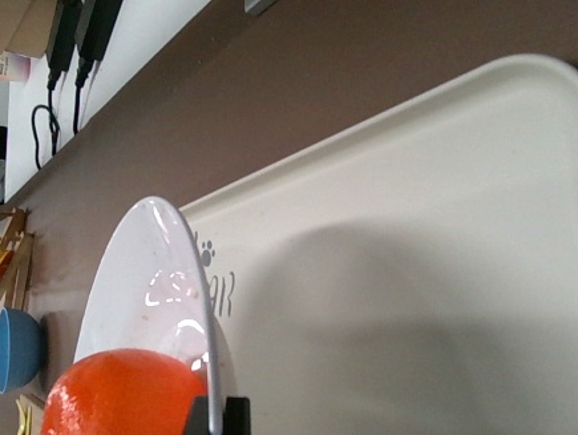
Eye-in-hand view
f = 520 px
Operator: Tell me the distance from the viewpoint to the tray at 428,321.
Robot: roughly 219 mm
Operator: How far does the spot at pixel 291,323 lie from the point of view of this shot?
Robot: roughly 290 mm
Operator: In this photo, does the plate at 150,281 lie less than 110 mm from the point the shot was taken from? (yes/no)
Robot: no
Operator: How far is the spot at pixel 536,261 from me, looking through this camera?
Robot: roughly 186 mm
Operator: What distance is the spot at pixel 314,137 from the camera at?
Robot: roughly 293 mm
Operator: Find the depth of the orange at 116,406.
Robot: roughly 174 mm
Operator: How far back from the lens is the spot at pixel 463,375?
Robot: roughly 203 mm
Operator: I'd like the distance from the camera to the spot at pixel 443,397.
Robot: roughly 209 mm
